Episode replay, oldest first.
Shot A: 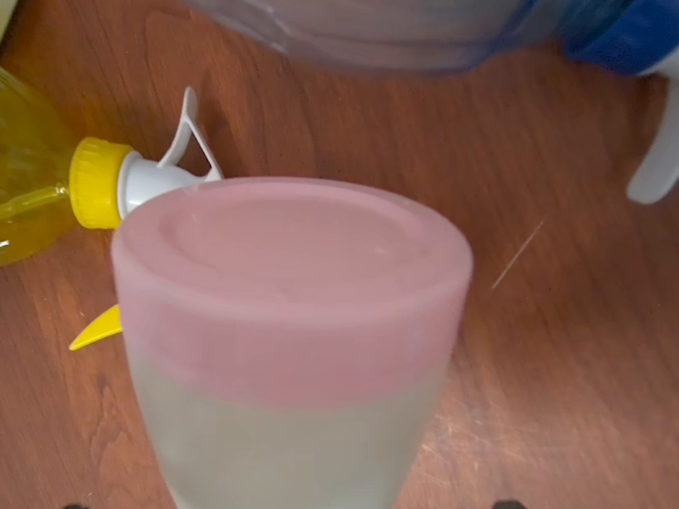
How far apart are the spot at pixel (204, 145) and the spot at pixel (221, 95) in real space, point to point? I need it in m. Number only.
0.021
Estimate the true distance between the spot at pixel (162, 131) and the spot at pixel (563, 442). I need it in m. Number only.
0.194
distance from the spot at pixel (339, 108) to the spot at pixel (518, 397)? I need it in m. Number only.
0.117
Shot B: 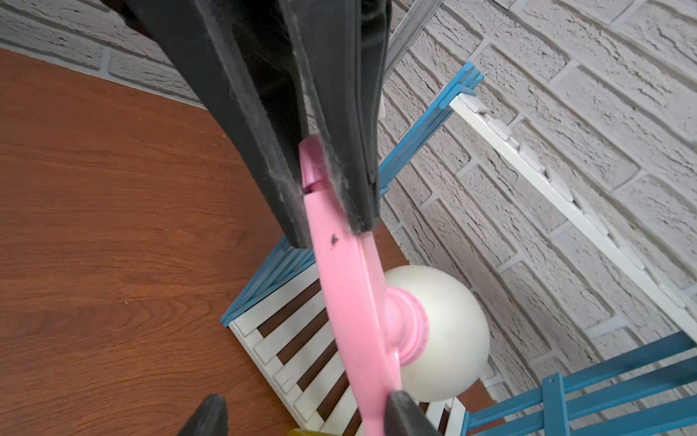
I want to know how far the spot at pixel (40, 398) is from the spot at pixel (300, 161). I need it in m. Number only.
0.262
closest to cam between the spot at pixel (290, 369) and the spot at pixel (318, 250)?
spot at pixel (318, 250)
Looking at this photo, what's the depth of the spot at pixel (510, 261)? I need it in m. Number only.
0.588
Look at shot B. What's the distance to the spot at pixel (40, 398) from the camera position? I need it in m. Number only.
0.194
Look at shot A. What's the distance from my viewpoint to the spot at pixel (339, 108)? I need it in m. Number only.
0.160
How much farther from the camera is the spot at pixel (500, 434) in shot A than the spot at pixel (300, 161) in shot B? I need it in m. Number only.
0.056
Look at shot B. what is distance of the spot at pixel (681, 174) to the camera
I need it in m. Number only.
0.467
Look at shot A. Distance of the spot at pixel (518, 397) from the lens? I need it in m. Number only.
0.153
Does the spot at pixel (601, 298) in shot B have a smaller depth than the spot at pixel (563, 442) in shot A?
No.
